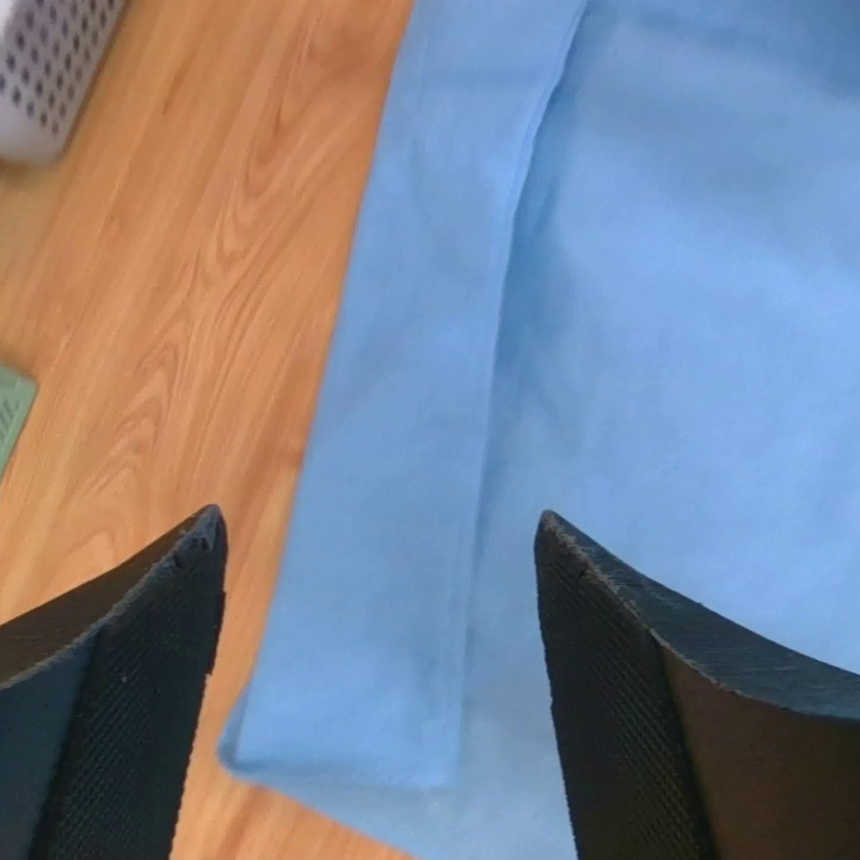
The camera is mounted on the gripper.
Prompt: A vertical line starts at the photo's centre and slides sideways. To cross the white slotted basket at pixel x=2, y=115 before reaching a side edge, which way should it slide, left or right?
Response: Left

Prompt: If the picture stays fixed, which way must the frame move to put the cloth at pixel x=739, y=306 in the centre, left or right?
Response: Right

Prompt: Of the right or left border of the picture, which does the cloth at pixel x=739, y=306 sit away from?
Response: Left

